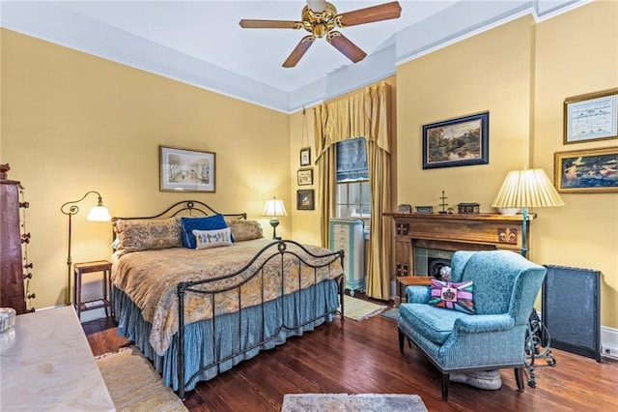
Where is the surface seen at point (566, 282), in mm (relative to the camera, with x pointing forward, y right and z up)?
(2707, 2405, -717)

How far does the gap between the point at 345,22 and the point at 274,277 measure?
239 cm

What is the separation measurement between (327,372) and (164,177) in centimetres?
336

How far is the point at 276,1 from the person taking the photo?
319 cm

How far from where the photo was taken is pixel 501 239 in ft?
9.73

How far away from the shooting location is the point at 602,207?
2633 mm

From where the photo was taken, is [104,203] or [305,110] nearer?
[104,203]

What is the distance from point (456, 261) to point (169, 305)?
253 centimetres

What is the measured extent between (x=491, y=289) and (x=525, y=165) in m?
1.46

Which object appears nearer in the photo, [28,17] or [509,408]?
[509,408]

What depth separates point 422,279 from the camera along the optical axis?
3164 millimetres

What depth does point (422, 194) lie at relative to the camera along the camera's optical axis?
3.80 metres

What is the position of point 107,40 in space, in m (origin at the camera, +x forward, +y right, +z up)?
(3.63, -2.52, 2.07)

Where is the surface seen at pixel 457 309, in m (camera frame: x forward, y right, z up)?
(2.48, 1.27, -0.88)

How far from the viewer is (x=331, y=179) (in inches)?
197

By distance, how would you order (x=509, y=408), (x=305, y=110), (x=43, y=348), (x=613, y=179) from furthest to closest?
(x=305, y=110), (x=613, y=179), (x=509, y=408), (x=43, y=348)

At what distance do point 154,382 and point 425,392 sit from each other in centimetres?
205

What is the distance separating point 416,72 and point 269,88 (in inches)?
109

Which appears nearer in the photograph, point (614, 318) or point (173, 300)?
point (173, 300)

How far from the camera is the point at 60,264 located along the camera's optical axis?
335 cm

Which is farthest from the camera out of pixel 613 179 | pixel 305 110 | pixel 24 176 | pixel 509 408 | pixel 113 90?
pixel 305 110

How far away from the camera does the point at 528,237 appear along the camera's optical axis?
2.92 m

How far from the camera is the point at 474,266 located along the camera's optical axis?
2.60m
